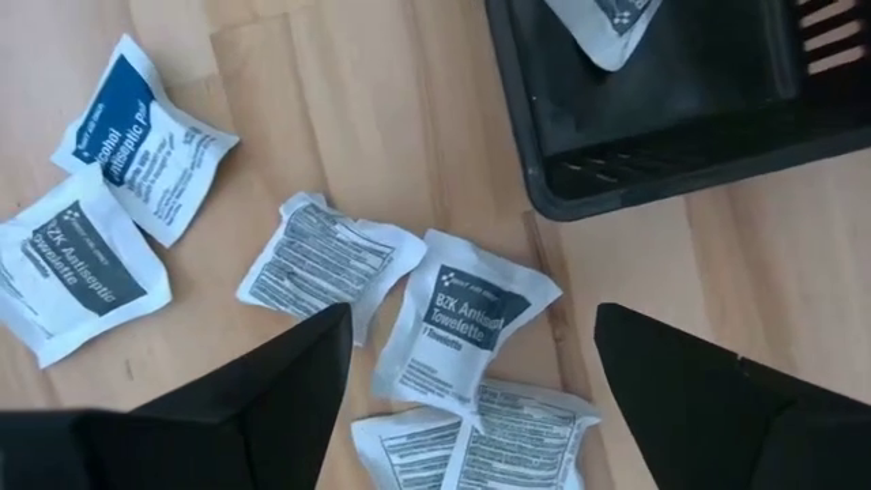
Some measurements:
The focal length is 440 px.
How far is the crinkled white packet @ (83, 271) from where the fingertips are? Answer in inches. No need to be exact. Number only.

5

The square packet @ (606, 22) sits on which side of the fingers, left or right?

right

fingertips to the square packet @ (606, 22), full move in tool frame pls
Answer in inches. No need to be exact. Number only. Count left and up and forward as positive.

-2, 3, 2

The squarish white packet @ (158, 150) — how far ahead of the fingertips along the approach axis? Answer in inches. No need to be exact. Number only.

2

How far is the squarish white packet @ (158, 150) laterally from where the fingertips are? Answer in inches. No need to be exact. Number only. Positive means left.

4

